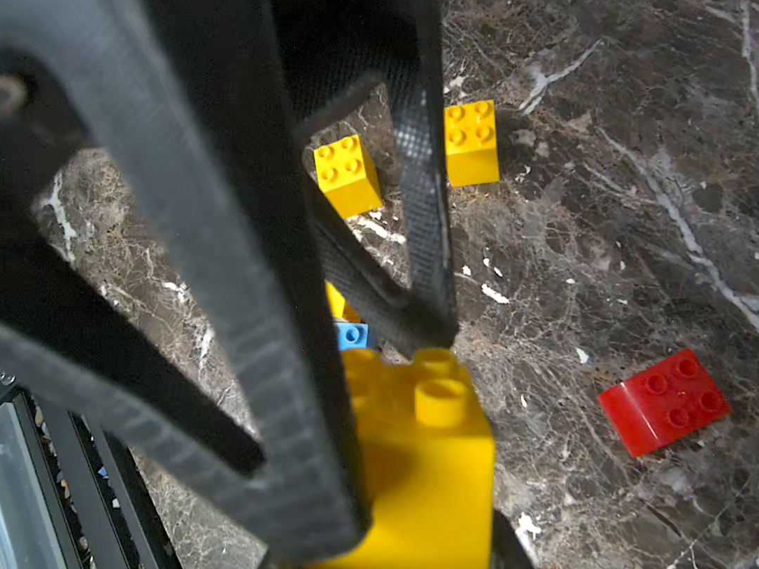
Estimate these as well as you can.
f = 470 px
[request] Depth estimate for the yellow brick at column 419, row 491, please.
[reply] It's 3.0 in away.
[request] What's the gripper-frame vertical offset between the gripper's line and the yellow brick at column 419, row 491?
[reply] A correction of 0.9 in up.
[request] For the yellow brick at column 419, row 491, what's the left/right correction for the gripper?
[reply] Roughly 0.2 in right.
